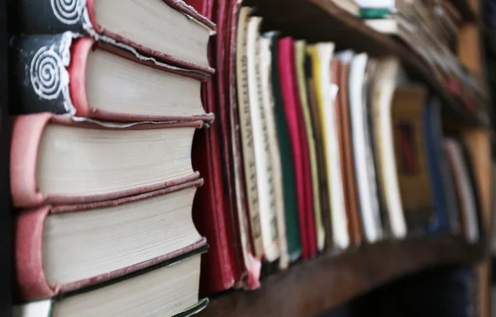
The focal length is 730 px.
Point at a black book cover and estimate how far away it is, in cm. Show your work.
Position in the image: (40, 73)
Endpoints: (39, 111), (41, 35)
Size in pixels = sqrt((41 - 39)**2 + (111 - 35)**2) = 76 px
True size ~ 4.9 cm
Depth = focal length * true size / size in pixels = 730 * 4.9 / 76 = 47.1 cm
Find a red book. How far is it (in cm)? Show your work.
Position in the image: (298, 144)
Endpoints: (285, 39), (312, 255)
Size in pixels = sqrt((312 - 285)**2 + (255 - 39)**2) = 218 px
True size ~ 21.1 cm
Depth = focal length * true size / size in pixels = 730 * 21.1 / 218 = 70.7 cm
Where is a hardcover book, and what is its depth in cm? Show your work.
Position in the image: (98, 82)
Endpoints: (11, 67), (212, 115)
Size in pixels = sqrt((212 - 11)**2 + (115 - 67)**2) = 207 px
True size ~ 13.5 cm
Depth = focal length * true size / size in pixels = 730 * 13.5 / 207 = 47.6 cm
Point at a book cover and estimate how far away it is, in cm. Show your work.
Position in the image: (261, 144)
Endpoints: (251, 16), (271, 261)
Size in pixels = sqrt((271 - 251)**2 + (261 - 16)**2) = 246 px
True size ~ 21.8 cm
Depth = focal length * true size / size in pixels = 730 * 21.8 / 246 = 64.7 cm
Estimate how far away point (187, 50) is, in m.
0.562
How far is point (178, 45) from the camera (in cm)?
55.4
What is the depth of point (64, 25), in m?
0.470
